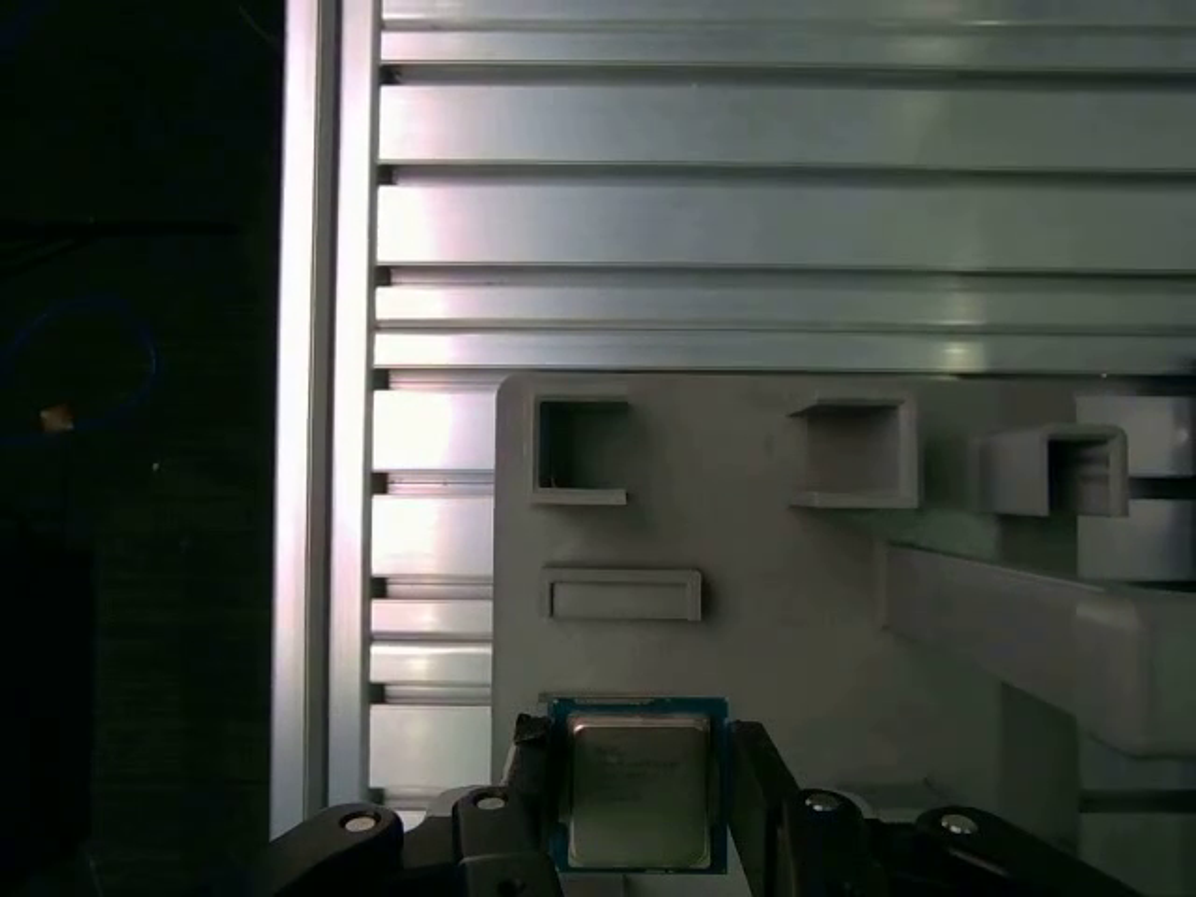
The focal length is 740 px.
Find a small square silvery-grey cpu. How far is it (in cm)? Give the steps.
Location: (641, 767)
Edges: (570, 791), (709, 791)
Apparent size = 709 - 570 = 139 px
Real size: about 2.7 cm
Distance = focal length * real size / apparent size = 740 * 2.7 / 139 = 14.4 cm
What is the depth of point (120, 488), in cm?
114.0
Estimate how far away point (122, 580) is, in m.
1.134
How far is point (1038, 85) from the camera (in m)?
0.285
